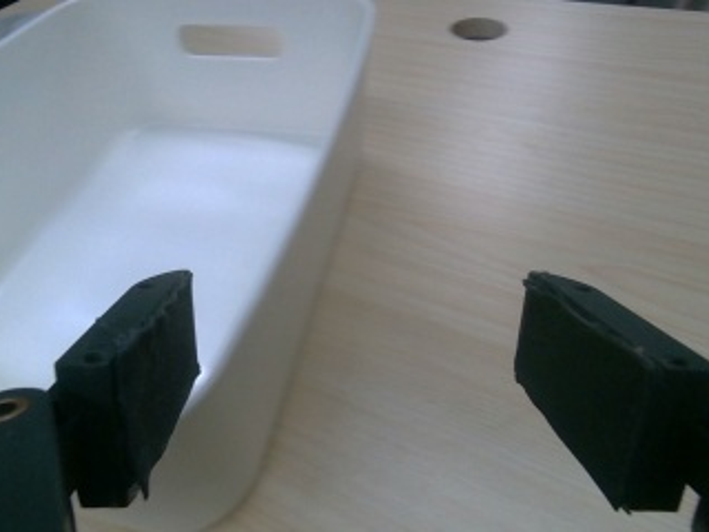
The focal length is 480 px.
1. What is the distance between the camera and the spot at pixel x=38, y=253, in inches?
About 10.6in
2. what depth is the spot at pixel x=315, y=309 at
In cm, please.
About 24.1cm
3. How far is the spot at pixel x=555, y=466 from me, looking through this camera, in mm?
About 192mm
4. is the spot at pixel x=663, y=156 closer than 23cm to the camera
No
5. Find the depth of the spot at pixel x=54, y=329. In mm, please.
About 236mm
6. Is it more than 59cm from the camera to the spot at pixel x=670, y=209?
No
